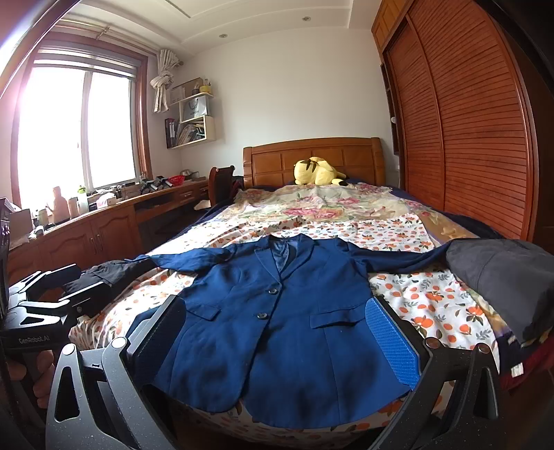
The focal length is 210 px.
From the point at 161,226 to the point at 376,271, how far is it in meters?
1.616

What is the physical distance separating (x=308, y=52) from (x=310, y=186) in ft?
5.115

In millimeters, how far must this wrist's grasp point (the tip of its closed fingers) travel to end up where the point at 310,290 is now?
351

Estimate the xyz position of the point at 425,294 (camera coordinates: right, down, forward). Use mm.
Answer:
(322, 132, 368)

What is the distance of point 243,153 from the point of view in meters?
2.148

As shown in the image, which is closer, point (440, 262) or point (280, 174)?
point (440, 262)

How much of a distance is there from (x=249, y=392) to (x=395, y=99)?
2.025m

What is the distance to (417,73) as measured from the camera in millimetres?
892

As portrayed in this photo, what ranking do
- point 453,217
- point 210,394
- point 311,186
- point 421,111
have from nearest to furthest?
point 210,394 < point 453,217 < point 421,111 < point 311,186

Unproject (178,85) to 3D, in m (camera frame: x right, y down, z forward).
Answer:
(-1.171, -1.798, 1.979)

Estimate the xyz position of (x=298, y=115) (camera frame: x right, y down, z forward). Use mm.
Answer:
(244, -1219, 1987)

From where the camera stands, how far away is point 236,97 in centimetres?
202.5

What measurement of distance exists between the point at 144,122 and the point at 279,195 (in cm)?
158.2

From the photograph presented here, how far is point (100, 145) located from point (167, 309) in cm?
209.4

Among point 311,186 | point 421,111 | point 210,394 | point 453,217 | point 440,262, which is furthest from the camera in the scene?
point 311,186

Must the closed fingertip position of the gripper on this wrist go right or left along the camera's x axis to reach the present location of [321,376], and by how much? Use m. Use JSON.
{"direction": "right", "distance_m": 0.060}

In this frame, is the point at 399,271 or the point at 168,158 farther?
the point at 168,158

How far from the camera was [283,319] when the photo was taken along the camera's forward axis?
0.369 m

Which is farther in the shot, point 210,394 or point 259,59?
point 259,59

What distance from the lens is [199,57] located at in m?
1.904

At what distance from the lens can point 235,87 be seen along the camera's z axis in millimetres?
1990

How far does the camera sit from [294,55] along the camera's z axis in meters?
1.756

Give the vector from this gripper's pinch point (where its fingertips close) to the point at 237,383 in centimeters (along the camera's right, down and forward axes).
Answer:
(-5.3, 16.8, 11.1)

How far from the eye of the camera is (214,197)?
1.560 meters

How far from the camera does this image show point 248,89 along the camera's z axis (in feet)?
6.482

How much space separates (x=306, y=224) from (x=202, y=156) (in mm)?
1852

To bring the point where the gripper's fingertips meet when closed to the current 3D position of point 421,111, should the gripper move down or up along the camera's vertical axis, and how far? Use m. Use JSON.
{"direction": "up", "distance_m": 0.860}
